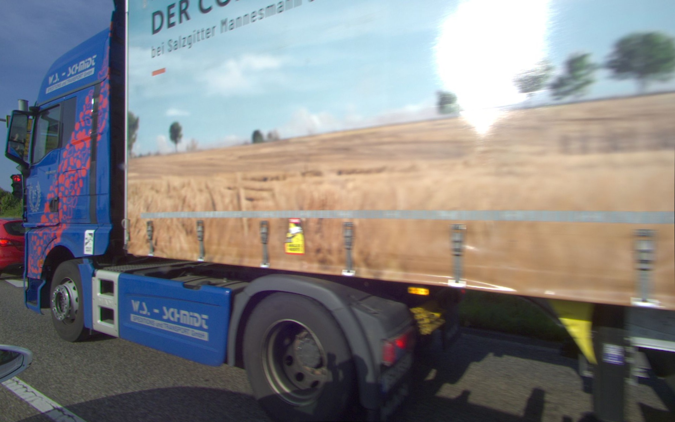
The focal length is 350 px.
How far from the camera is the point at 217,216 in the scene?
2677mm

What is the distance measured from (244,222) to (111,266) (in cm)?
209

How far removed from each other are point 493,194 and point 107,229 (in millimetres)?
3832

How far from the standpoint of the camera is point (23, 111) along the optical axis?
4631mm

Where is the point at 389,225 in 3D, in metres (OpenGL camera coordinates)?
(0.34, -0.05, -2.29)

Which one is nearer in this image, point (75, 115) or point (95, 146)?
point (95, 146)

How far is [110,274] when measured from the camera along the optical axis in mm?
3621

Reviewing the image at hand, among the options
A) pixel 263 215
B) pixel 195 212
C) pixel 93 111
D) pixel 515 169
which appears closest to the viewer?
pixel 515 169

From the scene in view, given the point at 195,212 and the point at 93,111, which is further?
the point at 93,111

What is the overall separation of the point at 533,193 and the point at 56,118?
569 cm

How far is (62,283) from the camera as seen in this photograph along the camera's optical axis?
440cm

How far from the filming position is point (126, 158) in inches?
134

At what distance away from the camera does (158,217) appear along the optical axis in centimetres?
313

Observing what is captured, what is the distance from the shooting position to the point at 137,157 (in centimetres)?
331

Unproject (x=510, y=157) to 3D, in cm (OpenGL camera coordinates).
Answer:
(108, 36, -216)

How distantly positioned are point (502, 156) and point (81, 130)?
15.0 feet

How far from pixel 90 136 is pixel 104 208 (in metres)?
0.87

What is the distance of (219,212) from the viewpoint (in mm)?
2647

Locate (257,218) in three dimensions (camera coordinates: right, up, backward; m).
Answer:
(-0.59, -0.01, -2.53)

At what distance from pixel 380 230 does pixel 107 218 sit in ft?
9.90

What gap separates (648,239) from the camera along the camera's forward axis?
1.85 m

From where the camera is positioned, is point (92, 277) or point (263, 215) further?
point (92, 277)

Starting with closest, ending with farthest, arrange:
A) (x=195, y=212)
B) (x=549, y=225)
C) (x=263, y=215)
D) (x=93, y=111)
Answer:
(x=549, y=225), (x=263, y=215), (x=195, y=212), (x=93, y=111)
